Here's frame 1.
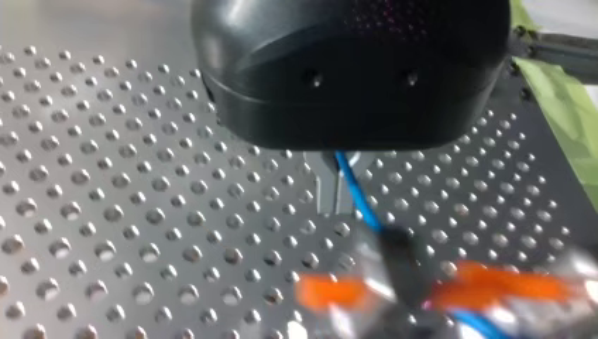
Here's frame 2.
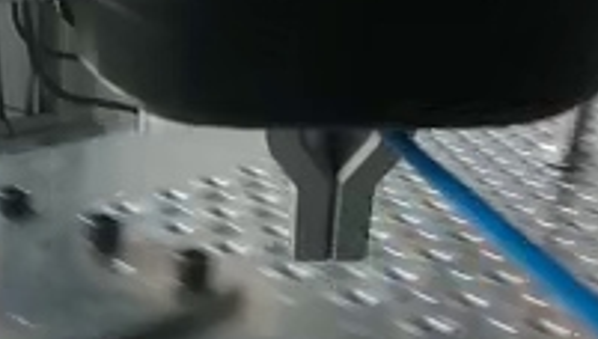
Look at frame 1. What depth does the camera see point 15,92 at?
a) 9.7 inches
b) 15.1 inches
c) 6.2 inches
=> a
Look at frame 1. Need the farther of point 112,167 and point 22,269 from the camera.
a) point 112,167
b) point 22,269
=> a
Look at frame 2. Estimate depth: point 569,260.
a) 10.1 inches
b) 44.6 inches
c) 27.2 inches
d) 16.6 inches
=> a
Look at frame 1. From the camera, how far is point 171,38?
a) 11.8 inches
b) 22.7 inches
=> a
